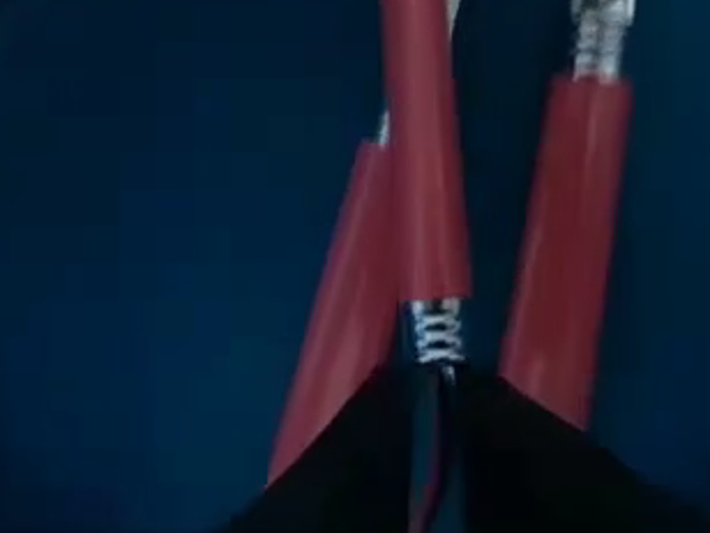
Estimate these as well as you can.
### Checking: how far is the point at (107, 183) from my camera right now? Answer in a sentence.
From where the picture was taken, the point at (107, 183) is about 5.6 in away.

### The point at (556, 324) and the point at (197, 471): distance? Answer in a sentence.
The point at (556, 324) and the point at (197, 471) are 3.1 in apart.

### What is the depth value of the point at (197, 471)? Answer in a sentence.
From the viewpoint of this photo, the point at (197, 471) is 6.0 in away.

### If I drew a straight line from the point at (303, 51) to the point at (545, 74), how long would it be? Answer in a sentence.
The point at (303, 51) and the point at (545, 74) sit about 1.7 in from each other.

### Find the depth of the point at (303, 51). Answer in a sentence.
The estimated depth of the point at (303, 51) from the camera is 5.2 in.

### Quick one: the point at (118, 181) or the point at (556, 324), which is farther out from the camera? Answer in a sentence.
Of the point at (556, 324) and the point at (118, 181), the one with the larger depth is the point at (118, 181).

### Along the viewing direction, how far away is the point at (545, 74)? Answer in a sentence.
The camera is separated from the point at (545, 74) by 4.9 in.

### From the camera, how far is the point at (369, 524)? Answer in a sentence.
The point at (369, 524) appears at a camera distance of 2.4 in.

